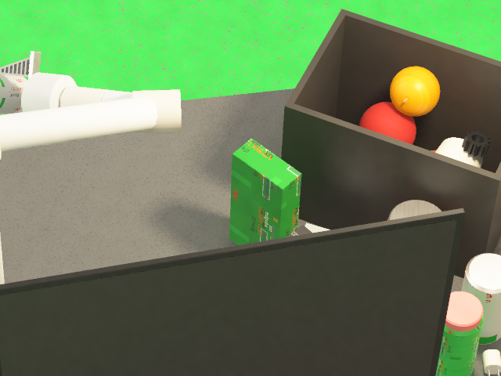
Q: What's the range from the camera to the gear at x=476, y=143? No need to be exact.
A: 8 ft.
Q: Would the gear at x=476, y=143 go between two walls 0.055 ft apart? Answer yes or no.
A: No.
